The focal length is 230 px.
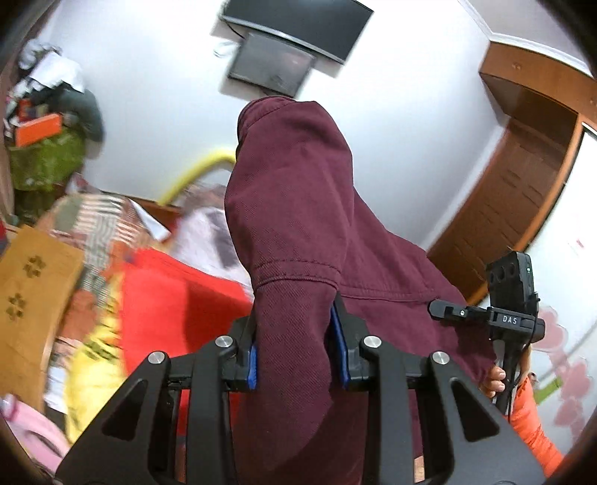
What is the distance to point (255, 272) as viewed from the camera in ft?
0.315

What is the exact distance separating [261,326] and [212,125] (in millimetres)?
1288

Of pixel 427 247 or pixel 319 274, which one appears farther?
pixel 427 247

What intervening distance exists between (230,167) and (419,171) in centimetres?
141.3

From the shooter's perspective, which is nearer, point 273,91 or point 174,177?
point 273,91

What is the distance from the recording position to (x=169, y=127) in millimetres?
1004

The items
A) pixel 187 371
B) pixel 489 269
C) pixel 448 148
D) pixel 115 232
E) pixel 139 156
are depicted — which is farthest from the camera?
pixel 448 148

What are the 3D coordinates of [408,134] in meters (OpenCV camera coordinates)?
(0.767, -0.752, 1.365)

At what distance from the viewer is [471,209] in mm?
1705

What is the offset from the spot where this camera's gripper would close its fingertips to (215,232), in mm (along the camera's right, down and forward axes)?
(-206, -56, 404)

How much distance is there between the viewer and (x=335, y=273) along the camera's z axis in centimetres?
9.7

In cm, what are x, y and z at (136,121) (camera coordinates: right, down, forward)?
(-90.9, -66.4, 90.2)

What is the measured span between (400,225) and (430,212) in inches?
13.66

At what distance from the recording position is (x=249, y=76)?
0.904m

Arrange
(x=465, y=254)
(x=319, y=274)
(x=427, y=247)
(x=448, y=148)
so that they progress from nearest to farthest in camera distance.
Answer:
(x=319, y=274), (x=448, y=148), (x=465, y=254), (x=427, y=247)

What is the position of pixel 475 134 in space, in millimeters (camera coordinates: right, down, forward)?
(1571, -952, 1432)

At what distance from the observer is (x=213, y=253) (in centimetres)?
50.4

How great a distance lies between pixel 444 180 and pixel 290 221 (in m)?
2.115

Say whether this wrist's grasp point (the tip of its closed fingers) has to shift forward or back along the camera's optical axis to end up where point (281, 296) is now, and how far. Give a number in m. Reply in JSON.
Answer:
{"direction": "back", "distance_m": 0.042}

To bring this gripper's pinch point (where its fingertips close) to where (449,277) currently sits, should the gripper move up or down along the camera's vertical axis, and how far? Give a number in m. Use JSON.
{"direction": "down", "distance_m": 0.307}

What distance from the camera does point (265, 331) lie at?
0.084 m

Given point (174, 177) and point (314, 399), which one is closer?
point (314, 399)

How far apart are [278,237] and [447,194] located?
2.257m

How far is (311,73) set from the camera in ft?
3.321

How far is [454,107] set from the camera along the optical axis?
1.251 m

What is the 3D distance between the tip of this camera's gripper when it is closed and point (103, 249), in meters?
0.741

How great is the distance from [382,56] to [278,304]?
153.8 cm
